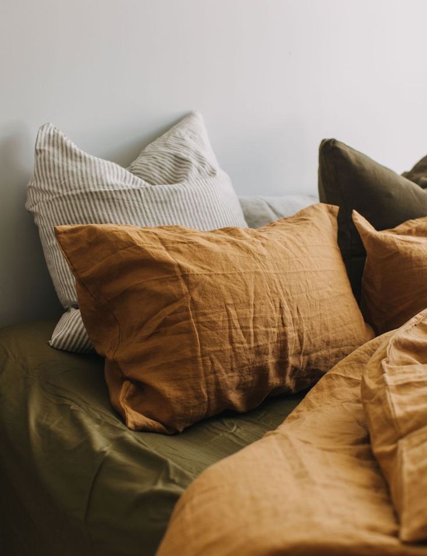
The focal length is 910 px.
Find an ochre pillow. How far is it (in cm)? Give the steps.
Location: (213, 313)
Opposite edges: (83, 320), (357, 306)
Apparent size = sqrt((357 - 83)^2 + (320 - 306)^2) = 274 px
Physical size ≈ 62.0 cm
Depth = focal length * physical size / apparent size = 910 * 62.0 / 274 = 205.9 cm
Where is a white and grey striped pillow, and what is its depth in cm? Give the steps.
Location: (125, 199)
Opposite edges: (41, 241), (214, 154)
Apparent size = sqrt((214 - 41)^2 + (241 - 154)^2) = 194 px
Physical size ≈ 50.8 cm
Depth = focal length * physical size / apparent size = 910 * 50.8 / 194 = 238.3 cm
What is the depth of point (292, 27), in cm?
306.1
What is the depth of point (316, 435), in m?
1.769
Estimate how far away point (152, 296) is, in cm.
200.7
